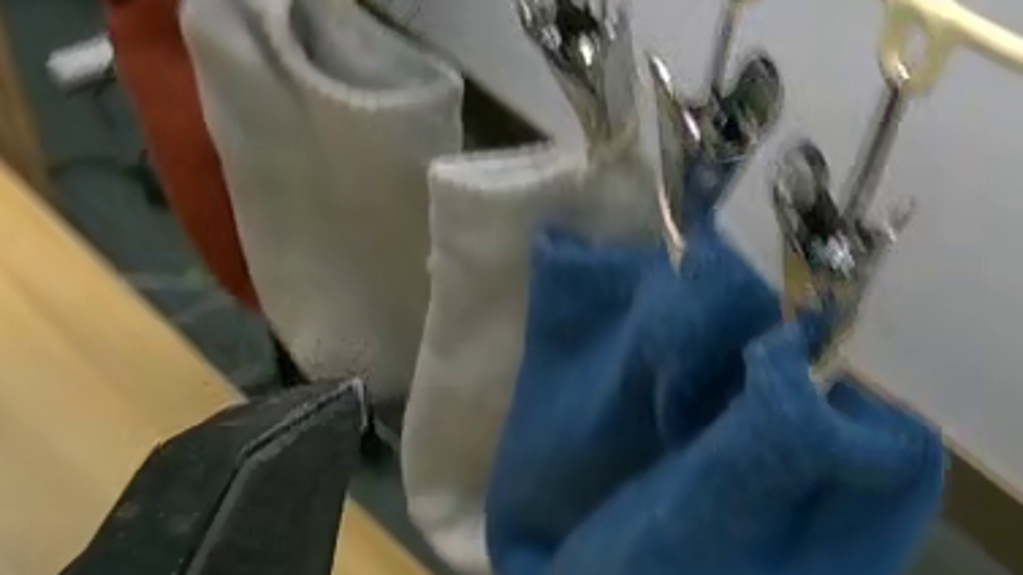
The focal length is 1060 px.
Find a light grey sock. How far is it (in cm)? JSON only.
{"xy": [332, 112], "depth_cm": 30.6}
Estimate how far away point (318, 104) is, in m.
0.306
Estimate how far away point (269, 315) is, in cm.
37.4
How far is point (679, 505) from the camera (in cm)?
21.7
